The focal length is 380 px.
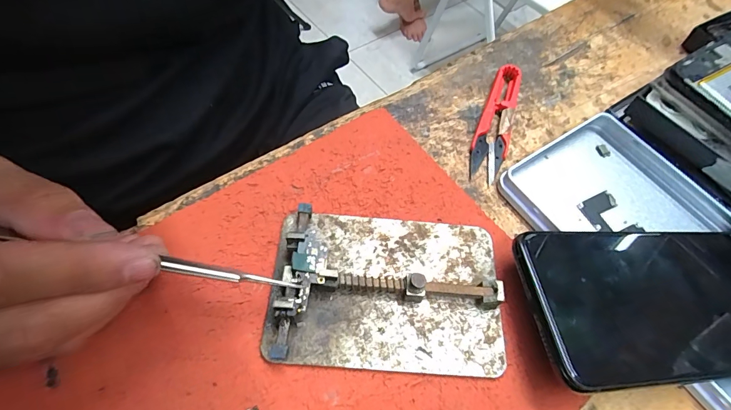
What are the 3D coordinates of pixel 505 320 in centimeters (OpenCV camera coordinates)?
(7.2, 6.0, 19.8)

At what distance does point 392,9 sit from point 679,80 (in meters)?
1.189

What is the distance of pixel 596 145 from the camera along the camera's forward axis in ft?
0.872

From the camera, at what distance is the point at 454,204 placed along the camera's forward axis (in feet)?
0.764

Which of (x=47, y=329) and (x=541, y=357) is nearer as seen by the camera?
(x=47, y=329)

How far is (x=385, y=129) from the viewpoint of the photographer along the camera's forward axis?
25.8 cm

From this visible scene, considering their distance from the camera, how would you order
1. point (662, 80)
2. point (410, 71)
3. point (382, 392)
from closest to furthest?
point (382, 392) < point (662, 80) < point (410, 71)

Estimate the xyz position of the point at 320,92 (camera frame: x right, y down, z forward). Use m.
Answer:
(-0.049, -0.123, 0.419)

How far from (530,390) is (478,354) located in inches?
1.13

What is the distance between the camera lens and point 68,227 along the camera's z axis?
5.48 inches

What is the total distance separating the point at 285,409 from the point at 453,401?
0.255 feet

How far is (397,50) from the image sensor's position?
1334 millimetres

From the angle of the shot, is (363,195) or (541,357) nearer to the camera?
(541,357)

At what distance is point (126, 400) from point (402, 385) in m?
0.124

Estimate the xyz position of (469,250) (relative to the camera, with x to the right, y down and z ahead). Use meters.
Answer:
(0.058, 0.026, 0.215)

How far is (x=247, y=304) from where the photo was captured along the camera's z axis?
7.69 inches

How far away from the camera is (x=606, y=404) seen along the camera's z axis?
0.187 metres

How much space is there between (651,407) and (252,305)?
203 millimetres

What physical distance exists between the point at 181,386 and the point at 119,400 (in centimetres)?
2.6

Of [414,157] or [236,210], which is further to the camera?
[414,157]

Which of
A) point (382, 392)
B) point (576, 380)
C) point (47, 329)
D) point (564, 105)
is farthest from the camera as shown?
point (564, 105)

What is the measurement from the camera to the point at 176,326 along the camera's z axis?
0.187 m

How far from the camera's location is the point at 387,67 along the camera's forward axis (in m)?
1.310
